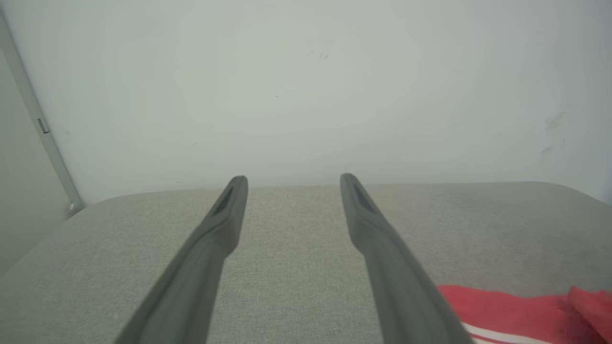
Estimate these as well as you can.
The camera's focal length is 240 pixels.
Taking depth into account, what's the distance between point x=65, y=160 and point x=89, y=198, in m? About 0.124 meters.
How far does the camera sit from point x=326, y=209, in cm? I'd say 40.9 centimeters.
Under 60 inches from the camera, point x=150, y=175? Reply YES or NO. YES.
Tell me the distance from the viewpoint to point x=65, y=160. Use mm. The camera is 591 millimeters from point x=65, y=160.
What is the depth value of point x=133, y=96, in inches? Close to 21.2 inches.
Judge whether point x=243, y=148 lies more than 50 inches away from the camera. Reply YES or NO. NO.
